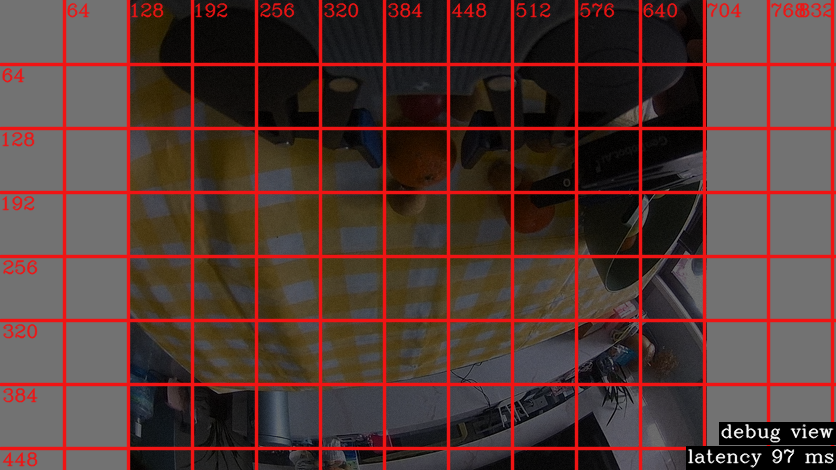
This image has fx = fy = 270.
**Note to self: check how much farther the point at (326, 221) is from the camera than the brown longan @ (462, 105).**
0.054 m

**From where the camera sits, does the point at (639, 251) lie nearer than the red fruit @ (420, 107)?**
no

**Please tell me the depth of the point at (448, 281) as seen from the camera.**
0.286 m

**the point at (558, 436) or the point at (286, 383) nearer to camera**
the point at (286, 383)

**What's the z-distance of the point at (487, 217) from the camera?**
0.243 m

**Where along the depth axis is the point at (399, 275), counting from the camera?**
0.263 m

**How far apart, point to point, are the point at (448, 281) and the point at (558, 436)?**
1.873 m

